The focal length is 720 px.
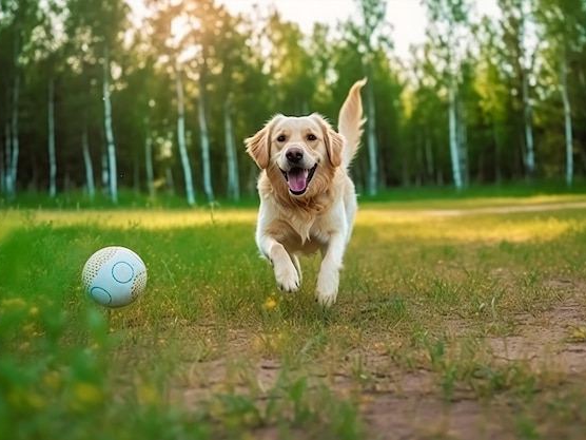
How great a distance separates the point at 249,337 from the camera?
13.9 ft

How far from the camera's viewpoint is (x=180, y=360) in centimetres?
344

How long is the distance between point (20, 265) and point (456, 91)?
42.8 m

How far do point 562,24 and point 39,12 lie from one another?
26828mm

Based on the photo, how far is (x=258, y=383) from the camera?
119 inches

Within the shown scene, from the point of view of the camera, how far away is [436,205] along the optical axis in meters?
29.5

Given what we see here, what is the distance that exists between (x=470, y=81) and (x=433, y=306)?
143 ft

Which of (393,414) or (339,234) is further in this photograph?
(339,234)

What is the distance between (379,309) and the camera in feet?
16.7

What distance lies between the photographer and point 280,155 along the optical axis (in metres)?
5.80

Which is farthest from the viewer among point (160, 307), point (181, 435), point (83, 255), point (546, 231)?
point (546, 231)

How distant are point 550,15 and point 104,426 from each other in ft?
134

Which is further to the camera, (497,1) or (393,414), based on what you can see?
(497,1)

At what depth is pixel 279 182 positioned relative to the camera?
609 cm

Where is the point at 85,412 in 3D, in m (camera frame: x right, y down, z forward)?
(-0.57, 0.53, 1.99)

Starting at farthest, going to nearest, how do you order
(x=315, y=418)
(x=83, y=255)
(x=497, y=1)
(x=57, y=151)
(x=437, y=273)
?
(x=57, y=151) > (x=497, y=1) > (x=437, y=273) > (x=83, y=255) > (x=315, y=418)

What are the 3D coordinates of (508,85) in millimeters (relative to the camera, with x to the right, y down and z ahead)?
(13988, -8689, 47262)

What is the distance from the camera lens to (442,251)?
985cm

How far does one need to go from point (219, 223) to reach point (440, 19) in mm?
34529

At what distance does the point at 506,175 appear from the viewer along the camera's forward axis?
65943mm

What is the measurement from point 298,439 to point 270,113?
1889 inches

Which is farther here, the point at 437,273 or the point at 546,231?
the point at 546,231

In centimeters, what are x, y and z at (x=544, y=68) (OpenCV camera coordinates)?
(1489, -899, 4318)
